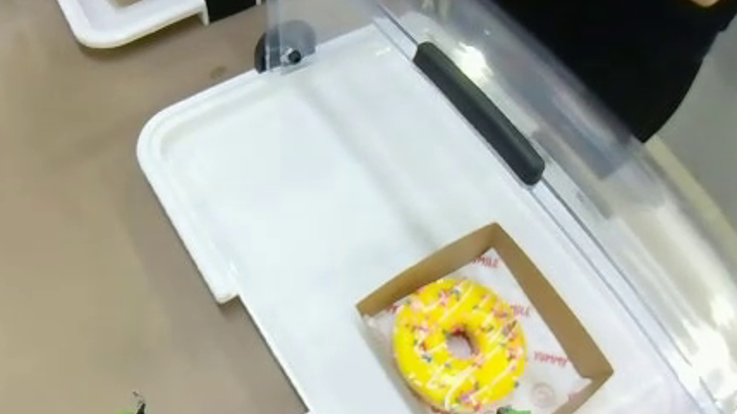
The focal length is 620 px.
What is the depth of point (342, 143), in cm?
51.4
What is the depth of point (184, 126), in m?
0.507
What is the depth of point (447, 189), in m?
0.494
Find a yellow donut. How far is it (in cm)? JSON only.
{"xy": [447, 308], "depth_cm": 41.1}
